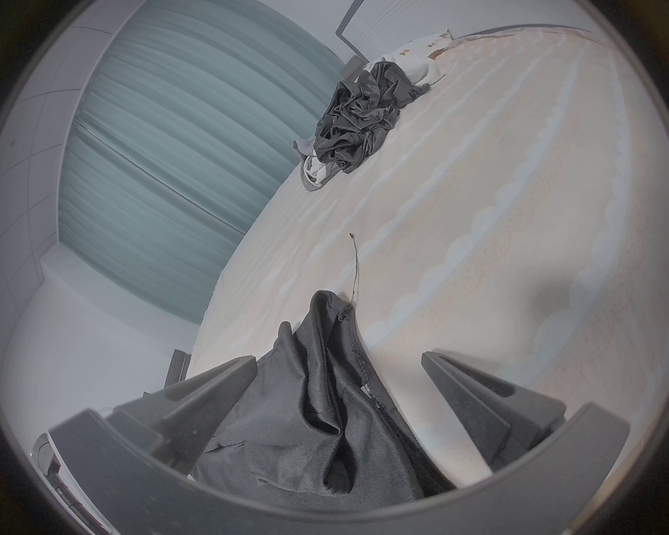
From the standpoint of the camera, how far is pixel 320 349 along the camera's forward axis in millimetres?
137

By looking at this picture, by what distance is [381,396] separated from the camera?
0.100 m

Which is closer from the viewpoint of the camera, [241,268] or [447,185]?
[447,185]

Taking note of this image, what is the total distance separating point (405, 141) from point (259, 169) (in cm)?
146.5

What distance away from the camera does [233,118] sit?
3.388 ft

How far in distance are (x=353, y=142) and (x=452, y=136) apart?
0.590 feet

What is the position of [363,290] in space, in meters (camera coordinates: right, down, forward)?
(0.026, 0.020, 0.159)

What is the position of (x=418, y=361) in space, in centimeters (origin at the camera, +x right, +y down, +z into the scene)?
(5.2, 5.7, 9.7)

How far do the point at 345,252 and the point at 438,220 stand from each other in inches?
4.14

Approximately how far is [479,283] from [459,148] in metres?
0.151

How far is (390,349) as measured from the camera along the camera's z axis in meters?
0.115

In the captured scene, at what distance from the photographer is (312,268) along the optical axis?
0.792ft

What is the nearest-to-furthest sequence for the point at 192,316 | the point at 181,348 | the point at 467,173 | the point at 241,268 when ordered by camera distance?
the point at 467,173 → the point at 241,268 → the point at 181,348 → the point at 192,316

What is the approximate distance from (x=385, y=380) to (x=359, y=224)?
16.6 cm

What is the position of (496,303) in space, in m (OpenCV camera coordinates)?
(0.090, 0.020, 0.078)

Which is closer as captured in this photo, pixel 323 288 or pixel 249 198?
pixel 323 288

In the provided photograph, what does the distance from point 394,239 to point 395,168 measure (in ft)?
0.391

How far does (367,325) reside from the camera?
0.138m

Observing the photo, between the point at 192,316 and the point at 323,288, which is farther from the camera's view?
the point at 192,316

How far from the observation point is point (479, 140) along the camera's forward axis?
0.414ft

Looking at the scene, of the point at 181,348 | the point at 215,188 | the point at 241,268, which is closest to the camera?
the point at 241,268

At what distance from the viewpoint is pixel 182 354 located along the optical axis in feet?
5.726

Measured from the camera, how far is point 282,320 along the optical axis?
236mm
